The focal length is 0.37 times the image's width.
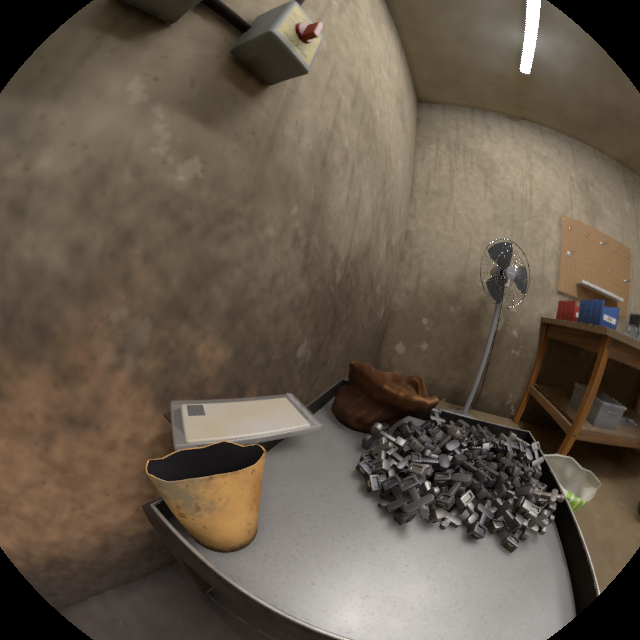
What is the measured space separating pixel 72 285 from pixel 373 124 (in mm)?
1013

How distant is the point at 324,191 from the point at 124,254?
0.47m

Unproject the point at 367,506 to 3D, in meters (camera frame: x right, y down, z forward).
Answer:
(0.057, 0.224, 0.219)

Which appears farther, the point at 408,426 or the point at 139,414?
the point at 408,426

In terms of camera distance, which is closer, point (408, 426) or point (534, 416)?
point (408, 426)

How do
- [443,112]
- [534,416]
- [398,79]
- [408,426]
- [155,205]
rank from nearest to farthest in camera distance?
[155,205] → [408,426] → [398,79] → [534,416] → [443,112]

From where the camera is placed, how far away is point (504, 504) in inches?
6.33

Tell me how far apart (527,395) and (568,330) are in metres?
0.61

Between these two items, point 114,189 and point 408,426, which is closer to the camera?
point 114,189

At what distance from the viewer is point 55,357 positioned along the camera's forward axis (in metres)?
0.13

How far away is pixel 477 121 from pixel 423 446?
2.44 m

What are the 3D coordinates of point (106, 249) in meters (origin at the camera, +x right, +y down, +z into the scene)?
(-0.228, -0.075, 0.171)

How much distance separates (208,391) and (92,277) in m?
0.26

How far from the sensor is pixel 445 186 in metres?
1.45

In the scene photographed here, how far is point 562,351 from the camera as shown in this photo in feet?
3.62

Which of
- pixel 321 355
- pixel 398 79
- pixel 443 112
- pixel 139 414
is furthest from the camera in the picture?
pixel 443 112

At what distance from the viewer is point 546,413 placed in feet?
3.80

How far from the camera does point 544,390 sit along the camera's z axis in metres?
1.06

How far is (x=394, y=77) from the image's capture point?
776 mm

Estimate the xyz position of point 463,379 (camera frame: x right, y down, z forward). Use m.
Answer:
(1.075, 0.446, 1.508)

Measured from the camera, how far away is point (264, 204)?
0.37 metres

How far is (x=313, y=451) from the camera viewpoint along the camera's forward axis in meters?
0.31

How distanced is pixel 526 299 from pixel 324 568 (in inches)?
74.99
